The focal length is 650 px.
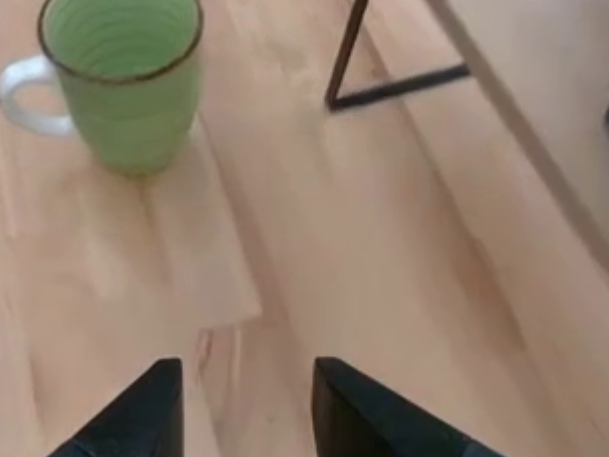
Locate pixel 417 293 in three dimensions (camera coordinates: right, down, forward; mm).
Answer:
(65, 40, 406)

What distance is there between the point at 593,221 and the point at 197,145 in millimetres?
257

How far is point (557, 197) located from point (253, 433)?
7.56 inches

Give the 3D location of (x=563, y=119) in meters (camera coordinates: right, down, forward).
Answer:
(0.102, -0.043, 0.286)

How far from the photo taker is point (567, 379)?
1.285 ft

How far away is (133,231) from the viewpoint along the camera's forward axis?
0.402 m

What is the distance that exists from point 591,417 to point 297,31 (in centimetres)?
32.2

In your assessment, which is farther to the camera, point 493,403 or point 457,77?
point 457,77

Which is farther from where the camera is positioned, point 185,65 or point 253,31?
point 253,31

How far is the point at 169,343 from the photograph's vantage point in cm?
36.9

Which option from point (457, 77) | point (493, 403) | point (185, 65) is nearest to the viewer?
point (185, 65)

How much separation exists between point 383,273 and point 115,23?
0.219 m

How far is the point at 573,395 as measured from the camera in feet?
1.271

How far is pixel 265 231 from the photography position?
16.26 inches

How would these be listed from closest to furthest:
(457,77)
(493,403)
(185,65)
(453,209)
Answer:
(185,65) → (493,403) → (453,209) → (457,77)

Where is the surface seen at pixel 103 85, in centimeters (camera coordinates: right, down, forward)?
(-10.4, -7.4, 32.6)

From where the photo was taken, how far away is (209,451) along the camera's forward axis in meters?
0.343

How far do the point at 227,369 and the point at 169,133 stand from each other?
0.145m

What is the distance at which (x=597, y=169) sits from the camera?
0.903ft

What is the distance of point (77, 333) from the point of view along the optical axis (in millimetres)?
365

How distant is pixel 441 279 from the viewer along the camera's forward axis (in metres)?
0.412

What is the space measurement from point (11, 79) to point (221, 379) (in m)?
0.206

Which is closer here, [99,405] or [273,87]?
[99,405]
